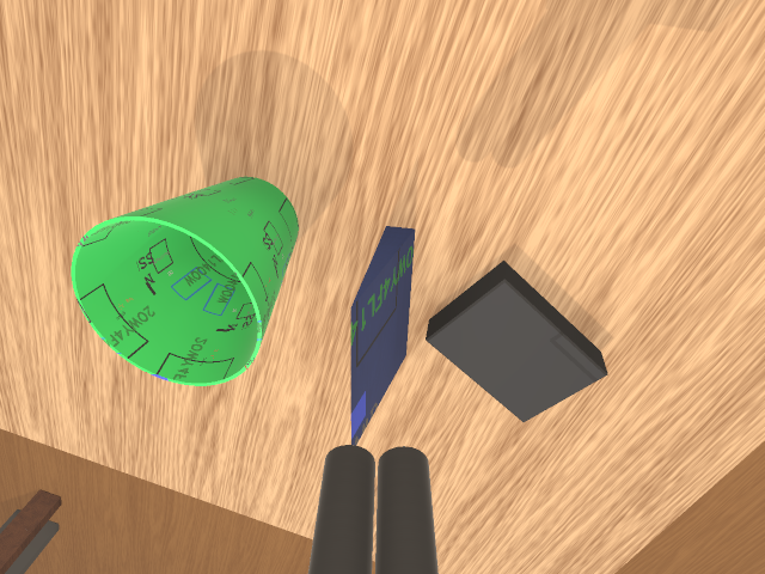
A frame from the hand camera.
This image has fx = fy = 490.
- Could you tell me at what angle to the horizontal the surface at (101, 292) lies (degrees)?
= 81
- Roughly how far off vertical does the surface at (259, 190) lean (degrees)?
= 10
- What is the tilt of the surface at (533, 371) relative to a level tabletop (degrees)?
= 0
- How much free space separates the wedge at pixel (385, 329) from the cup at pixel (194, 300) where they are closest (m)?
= 0.026
